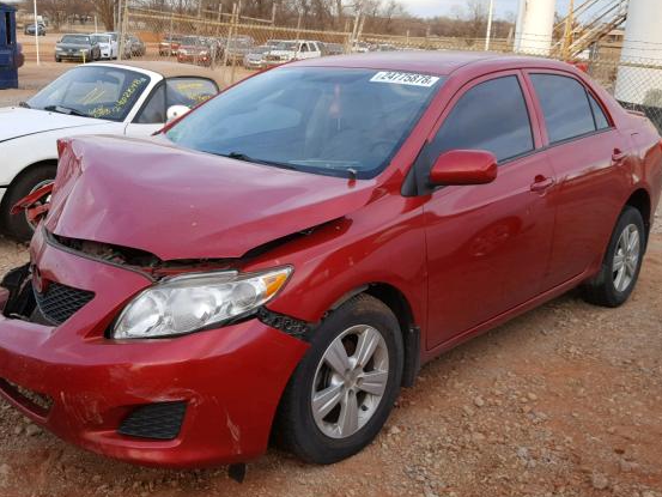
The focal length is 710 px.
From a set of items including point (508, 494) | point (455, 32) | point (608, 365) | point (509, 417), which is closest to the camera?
point (508, 494)

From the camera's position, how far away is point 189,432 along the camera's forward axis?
2490 mm

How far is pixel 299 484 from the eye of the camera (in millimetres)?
2885

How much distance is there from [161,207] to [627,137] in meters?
3.44

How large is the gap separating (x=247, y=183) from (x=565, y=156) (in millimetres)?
2117

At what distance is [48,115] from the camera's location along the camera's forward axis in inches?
242

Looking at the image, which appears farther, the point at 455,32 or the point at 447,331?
the point at 455,32

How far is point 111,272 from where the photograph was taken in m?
2.59

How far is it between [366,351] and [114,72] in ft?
15.5

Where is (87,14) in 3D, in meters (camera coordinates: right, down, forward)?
(-25.83, -24.81, 74.88)

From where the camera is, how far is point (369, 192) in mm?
2995

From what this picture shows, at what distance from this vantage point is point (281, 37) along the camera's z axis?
18486 mm

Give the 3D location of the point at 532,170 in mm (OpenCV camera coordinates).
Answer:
(1081, -418, 3826)

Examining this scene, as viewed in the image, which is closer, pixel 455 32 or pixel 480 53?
pixel 480 53

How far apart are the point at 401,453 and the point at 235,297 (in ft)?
3.82

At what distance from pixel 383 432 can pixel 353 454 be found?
0.88ft

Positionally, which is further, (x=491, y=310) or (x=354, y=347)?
(x=491, y=310)

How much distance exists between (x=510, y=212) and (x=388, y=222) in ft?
3.04

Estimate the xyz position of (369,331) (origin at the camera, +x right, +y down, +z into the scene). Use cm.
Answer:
(16, 34, 296)

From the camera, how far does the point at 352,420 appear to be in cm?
301

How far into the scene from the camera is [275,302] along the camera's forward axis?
256 cm

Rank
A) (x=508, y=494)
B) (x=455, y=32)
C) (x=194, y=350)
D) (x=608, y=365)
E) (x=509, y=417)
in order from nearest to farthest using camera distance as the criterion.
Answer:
(x=194, y=350) → (x=508, y=494) → (x=509, y=417) → (x=608, y=365) → (x=455, y=32)

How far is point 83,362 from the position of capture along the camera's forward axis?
243cm
